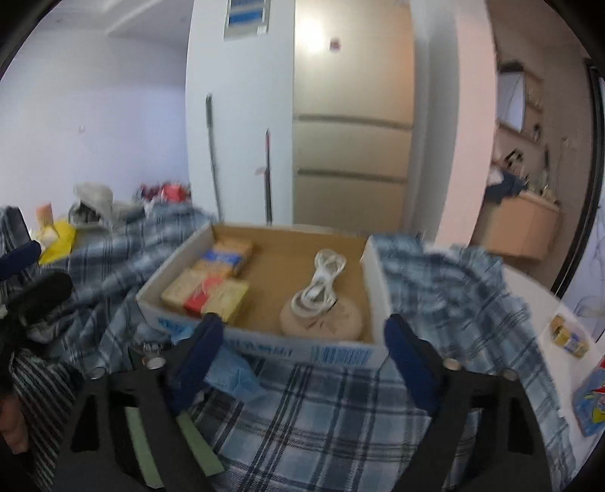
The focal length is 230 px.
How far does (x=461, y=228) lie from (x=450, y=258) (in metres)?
1.04

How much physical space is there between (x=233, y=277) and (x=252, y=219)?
152.7 cm

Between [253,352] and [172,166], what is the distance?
353.2 centimetres

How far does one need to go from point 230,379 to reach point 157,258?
235 millimetres

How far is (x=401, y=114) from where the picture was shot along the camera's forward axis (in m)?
0.80

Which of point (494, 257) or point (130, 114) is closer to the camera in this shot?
point (494, 257)

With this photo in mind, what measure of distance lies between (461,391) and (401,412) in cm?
13.3

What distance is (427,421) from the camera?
132 millimetres

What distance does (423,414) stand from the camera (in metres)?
0.14

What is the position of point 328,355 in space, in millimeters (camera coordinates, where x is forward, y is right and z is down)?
(177, 22, 84)

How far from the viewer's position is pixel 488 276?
10.72 inches

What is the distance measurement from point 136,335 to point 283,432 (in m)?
0.18

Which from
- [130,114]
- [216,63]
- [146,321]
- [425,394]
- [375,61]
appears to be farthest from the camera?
[130,114]

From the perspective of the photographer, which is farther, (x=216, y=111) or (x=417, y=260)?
(x=216, y=111)

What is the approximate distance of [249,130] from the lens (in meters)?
1.41

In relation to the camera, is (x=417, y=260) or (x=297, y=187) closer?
(x=417, y=260)

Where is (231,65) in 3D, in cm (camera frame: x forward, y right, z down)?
(117.0, -48.5, -129.8)

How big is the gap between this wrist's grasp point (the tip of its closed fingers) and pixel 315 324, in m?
0.09

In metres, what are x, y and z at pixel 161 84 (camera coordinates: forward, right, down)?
(2.111, -1.920, -2.302)

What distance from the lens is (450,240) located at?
111.2 cm

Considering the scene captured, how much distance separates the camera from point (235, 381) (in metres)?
0.14

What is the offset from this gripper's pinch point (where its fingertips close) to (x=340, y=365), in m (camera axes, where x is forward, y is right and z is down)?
(0.055, 0.033, 0.062)

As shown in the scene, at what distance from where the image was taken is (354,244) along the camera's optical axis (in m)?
0.33

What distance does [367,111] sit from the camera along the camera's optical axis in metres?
0.82

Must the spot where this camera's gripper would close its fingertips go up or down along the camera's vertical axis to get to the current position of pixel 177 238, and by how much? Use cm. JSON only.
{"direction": "up", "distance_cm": 6.0}

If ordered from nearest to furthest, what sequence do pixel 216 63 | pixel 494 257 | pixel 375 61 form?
pixel 494 257 < pixel 375 61 < pixel 216 63

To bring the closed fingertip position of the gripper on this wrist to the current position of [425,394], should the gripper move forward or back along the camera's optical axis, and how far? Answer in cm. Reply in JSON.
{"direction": "back", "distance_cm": 6.9}
